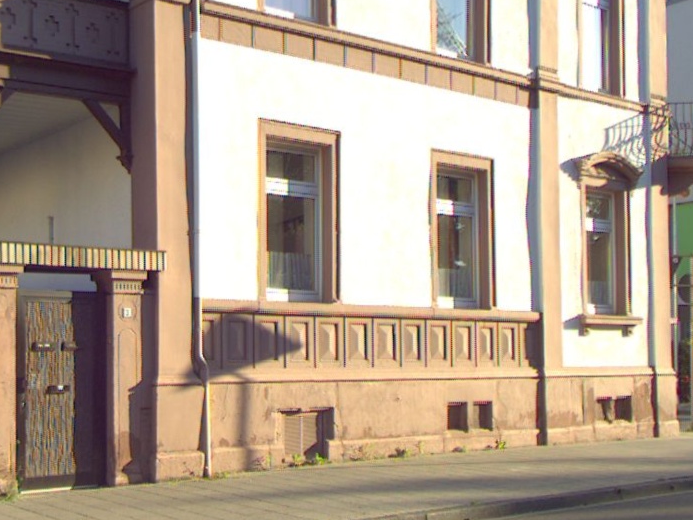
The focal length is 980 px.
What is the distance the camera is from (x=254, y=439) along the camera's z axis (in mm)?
11967

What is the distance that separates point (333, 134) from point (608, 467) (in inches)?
204

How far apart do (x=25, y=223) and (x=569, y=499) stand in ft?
26.1

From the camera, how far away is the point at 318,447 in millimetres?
12751

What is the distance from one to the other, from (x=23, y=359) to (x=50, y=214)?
11.4 ft

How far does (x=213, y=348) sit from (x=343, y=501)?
307cm

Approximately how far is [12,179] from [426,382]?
21.6 ft

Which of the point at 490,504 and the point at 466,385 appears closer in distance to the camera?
the point at 490,504

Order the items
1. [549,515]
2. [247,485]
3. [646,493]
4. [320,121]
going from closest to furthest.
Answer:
[549,515] < [247,485] < [646,493] < [320,121]

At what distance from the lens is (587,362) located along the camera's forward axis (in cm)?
1694

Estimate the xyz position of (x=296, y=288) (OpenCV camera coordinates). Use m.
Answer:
(-0.67, 0.36, 13.02)

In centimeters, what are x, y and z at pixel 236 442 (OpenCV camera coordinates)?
(-133, 211, 1177)

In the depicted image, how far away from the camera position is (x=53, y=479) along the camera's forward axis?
1020 cm

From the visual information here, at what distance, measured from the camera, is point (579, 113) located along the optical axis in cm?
1727

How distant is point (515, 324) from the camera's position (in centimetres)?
1582

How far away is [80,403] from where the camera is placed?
34.3 feet

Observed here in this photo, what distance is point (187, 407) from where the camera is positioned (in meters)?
11.2

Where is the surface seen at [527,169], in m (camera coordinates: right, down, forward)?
(2.70, -1.33, 16.22)

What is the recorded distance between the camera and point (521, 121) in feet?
53.1

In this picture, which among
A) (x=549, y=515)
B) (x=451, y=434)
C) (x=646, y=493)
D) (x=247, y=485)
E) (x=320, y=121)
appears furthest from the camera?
(x=451, y=434)

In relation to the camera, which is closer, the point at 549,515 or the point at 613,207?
the point at 549,515

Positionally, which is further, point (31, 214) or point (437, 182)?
point (437, 182)

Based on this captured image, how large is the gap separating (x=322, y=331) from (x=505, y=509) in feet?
13.0
